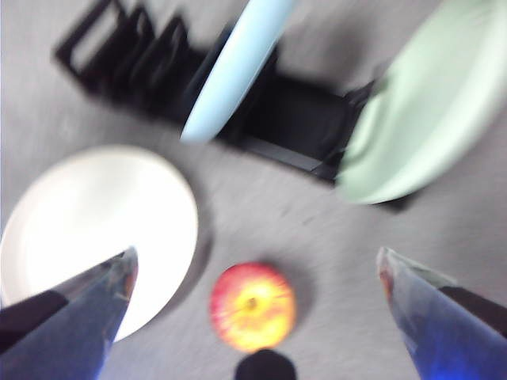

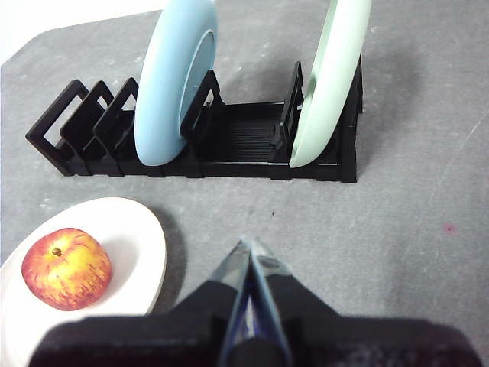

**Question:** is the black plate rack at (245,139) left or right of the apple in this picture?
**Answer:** right

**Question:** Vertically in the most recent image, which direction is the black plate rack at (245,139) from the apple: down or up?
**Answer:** up

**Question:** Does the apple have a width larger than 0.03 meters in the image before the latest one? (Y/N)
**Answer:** Y

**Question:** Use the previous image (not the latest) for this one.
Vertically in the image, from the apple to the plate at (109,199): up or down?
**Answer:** up

